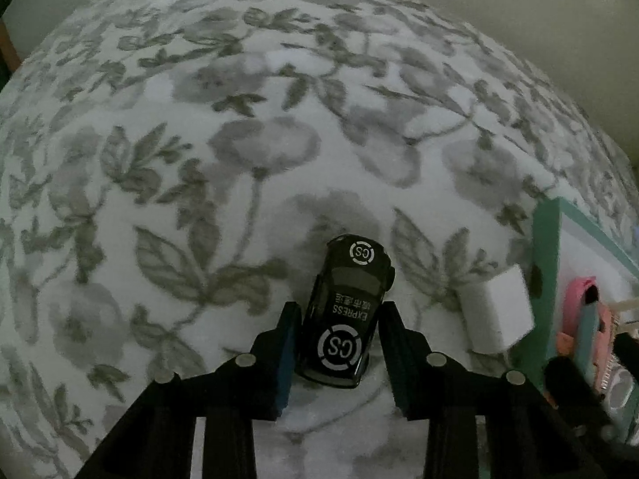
Query: In this image, is the black toy car at pixel (347,312) narrower than 0.02 metres? (yes/no)
Result: No
Query: From this vantage point, how far off is the teal-rimmed tray at pixel (546,273)? Round it.
Result: ~0.15 metres
Query: So how far away from us is the white charger block at pixel (500,312) in this picture? Round it.
Result: ~0.12 metres
Query: What's the distance from my viewpoint to the black toy car at pixel (347,312)? Round it.
Result: ~0.11 metres
Query: Guess how far the floral bedcover at pixel (206,158) is from the lens. Round it.
Result: ~0.15 metres
